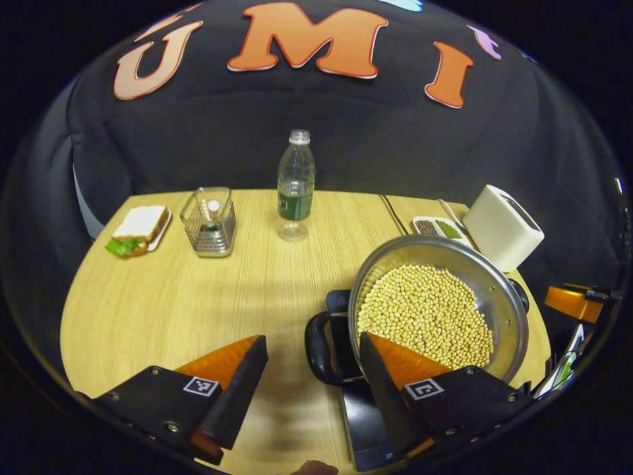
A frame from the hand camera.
In the depth comparison of the point at (425, 158) and the green label near (295, 205), the closer one is the green label near (295, 205).
In the real scene, the point at (235, 349) and the green label near (295, 205) are separated by 10.8 inches, point to point.
The direct distance between the point at (349, 234) and the point at (428, 179) works out to 15.0 inches.
In this photo, of the point at (235, 349) and the point at (204, 331), the one closer to the camera is the point at (235, 349).
From the point at (440, 370) to the point at (425, 158) it is 24.3 inches.
How much farther the point at (428, 179) is than the point at (440, 370) from the camera: 20.0 inches.
The depth at the point at (349, 234) is 17.1 inches.
From the lens, the point at (193, 381) is about 2.3 inches away.
